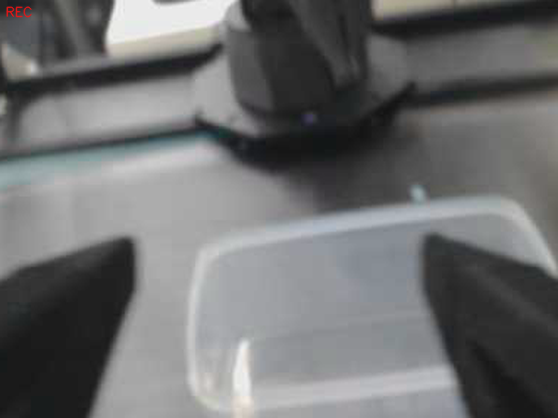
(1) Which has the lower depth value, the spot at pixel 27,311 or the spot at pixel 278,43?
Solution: The spot at pixel 27,311.
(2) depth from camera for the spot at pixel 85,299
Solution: 5.0 inches.
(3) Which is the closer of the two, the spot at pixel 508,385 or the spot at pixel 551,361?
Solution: The spot at pixel 551,361.
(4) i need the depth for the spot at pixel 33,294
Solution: 4.5 inches.
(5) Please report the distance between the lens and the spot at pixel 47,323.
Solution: 4.5 inches.
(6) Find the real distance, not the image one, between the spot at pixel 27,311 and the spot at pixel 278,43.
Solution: 21.1 inches.
